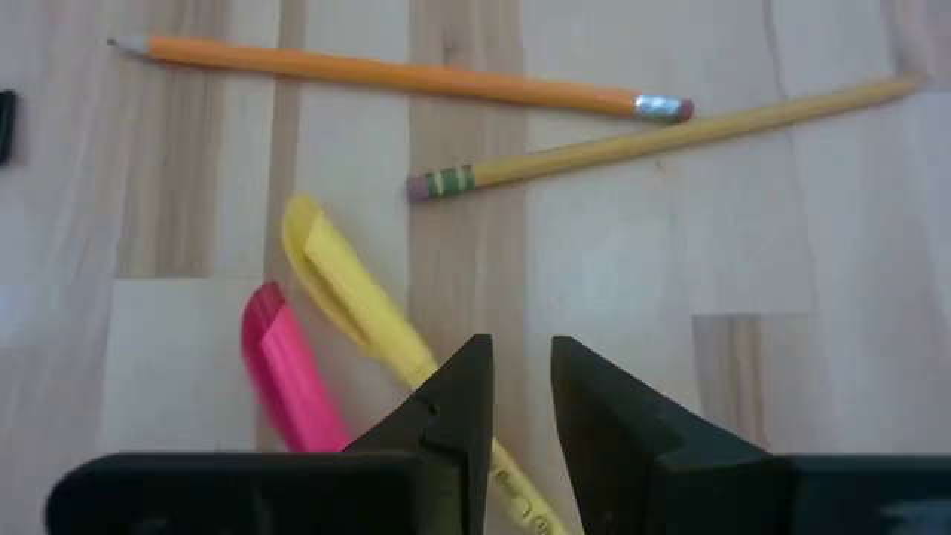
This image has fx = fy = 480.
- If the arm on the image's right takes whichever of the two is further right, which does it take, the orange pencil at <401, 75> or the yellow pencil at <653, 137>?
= the yellow pencil
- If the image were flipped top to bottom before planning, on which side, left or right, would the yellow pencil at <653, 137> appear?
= right
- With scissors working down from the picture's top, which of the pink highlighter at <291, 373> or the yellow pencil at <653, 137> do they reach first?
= the yellow pencil
